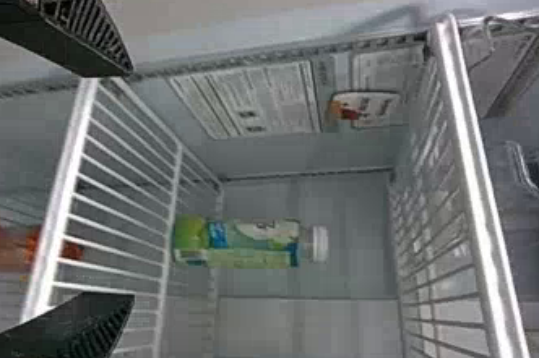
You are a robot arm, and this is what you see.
**Question:** What's the actual width across the bottle seen at 215,243?
**Answer:** 55 millimetres

**Question:** What's your best estimate of how long the bottle seen at 215,243 is?
**Answer:** 172 millimetres

**Question:** Depth to the bottle seen at 215,243, please.
**Answer:** 395 millimetres

